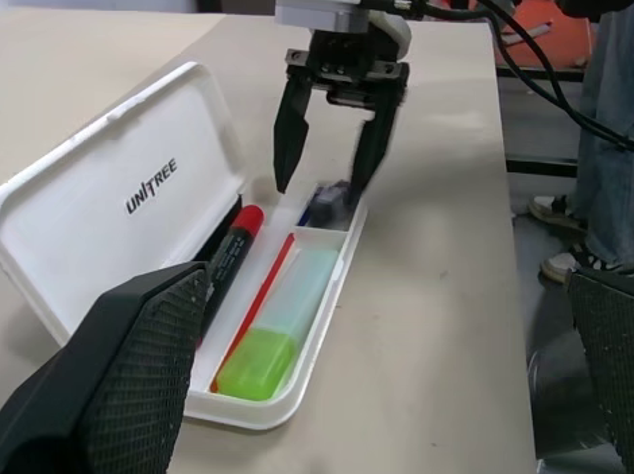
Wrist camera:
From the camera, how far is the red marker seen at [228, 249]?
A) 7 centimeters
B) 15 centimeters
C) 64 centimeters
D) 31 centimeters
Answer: D
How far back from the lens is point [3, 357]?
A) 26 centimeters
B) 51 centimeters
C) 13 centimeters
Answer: A
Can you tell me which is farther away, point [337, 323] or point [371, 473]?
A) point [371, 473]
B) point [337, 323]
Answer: B
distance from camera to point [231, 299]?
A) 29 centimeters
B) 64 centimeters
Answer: A
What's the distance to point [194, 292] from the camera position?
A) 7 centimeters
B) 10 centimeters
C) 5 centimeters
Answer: B
